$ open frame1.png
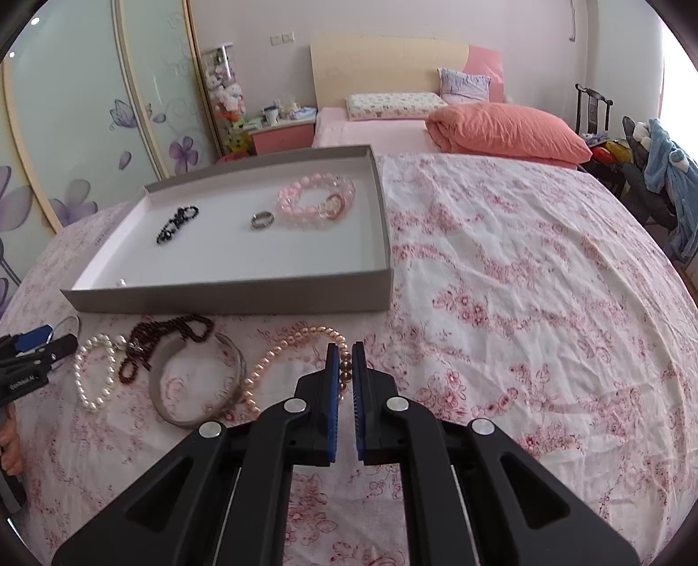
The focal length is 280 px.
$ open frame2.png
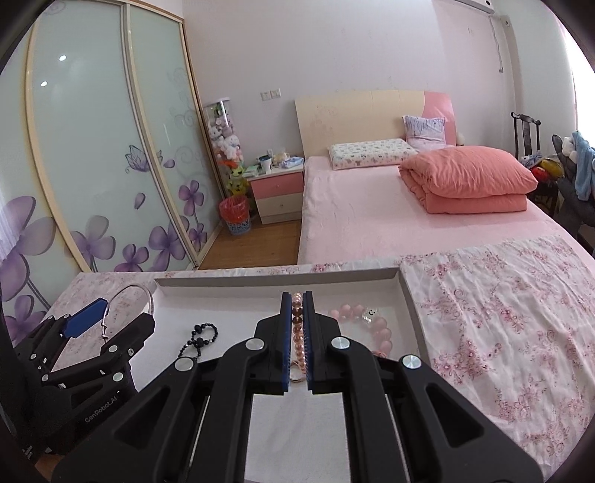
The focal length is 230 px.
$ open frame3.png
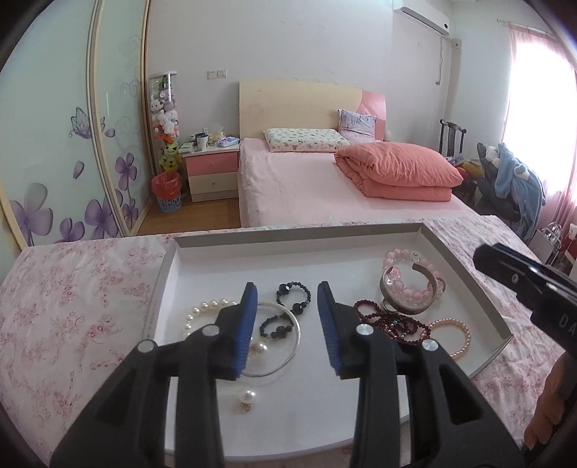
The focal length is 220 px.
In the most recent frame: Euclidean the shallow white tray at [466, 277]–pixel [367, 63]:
2393 mm.
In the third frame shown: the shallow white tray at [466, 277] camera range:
196 mm.
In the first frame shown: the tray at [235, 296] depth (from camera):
155 mm.
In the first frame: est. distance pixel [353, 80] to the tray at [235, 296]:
2070 mm.
